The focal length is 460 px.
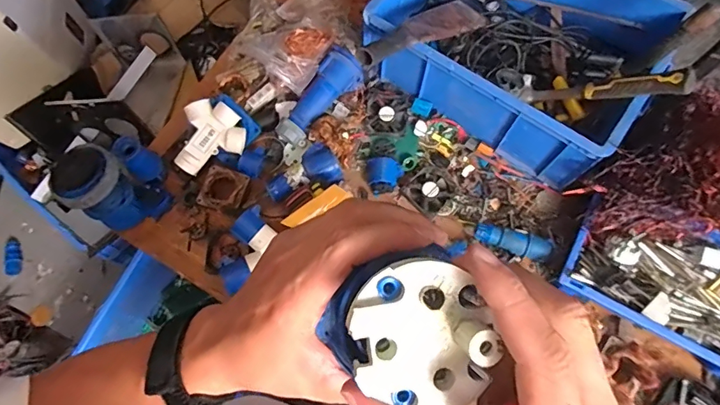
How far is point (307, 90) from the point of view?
2.929 feet

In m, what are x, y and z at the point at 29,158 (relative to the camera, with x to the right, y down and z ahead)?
(-1.035, -0.138, 1.394)

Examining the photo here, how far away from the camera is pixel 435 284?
0.198m

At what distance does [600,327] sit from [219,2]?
1.309m

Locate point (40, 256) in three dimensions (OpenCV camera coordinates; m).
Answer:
(-1.099, 0.186, 1.549)

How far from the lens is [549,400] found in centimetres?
16.1

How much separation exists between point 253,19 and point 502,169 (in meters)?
0.643

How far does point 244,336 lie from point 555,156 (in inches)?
28.66

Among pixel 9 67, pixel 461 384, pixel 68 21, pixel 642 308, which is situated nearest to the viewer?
pixel 461 384

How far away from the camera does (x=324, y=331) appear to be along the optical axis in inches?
8.92

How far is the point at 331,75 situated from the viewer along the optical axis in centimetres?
90.2

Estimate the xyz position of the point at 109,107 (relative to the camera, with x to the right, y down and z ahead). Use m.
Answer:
(-0.585, -0.222, 1.046)

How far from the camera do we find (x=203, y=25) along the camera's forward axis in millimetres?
1379

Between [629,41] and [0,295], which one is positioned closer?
[629,41]

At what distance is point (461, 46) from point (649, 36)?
1.171 feet

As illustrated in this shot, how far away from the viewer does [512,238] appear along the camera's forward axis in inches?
33.30

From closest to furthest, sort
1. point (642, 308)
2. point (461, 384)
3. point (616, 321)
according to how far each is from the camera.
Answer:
point (461, 384) → point (642, 308) → point (616, 321)

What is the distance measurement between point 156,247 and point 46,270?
964 millimetres

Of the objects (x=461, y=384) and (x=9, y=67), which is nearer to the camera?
(x=461, y=384)

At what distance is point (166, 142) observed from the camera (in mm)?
961

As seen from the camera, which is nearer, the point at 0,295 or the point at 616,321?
the point at 616,321

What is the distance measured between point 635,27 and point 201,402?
102.1 cm

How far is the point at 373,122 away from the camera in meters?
0.926
